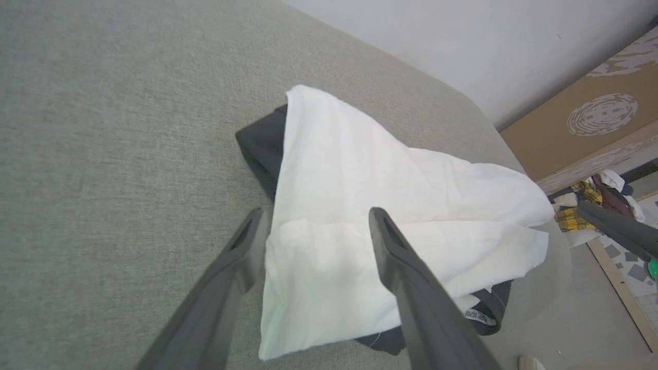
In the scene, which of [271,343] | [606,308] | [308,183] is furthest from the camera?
[606,308]

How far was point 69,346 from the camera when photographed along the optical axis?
104mm

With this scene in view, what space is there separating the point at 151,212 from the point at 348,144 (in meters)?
0.124

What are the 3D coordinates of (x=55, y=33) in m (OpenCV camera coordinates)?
(-0.175, -0.095, 0.153)

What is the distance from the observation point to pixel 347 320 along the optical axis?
13.9 centimetres

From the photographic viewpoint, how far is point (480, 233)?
0.210 metres

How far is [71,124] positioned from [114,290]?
0.093m

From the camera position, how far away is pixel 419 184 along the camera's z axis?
212 millimetres

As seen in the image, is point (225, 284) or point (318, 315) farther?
point (318, 315)

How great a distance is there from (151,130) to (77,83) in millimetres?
50

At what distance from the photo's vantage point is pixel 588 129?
765mm

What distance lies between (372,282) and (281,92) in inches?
6.77

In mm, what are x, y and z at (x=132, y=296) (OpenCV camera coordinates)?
(-94, 57, 121)

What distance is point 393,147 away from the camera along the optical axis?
0.203 meters

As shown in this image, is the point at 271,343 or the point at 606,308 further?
the point at 606,308

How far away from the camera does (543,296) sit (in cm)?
35.4

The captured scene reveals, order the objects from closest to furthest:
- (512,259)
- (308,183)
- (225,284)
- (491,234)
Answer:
1. (225,284)
2. (308,183)
3. (491,234)
4. (512,259)

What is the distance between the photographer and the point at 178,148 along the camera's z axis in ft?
0.511

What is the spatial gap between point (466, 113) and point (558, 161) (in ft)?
2.110

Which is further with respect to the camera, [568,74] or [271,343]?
[568,74]

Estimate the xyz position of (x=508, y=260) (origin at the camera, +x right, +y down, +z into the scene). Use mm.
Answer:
(174, 77, 240)

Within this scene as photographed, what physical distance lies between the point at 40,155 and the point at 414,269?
7.06 inches

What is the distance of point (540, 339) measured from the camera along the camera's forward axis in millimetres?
880
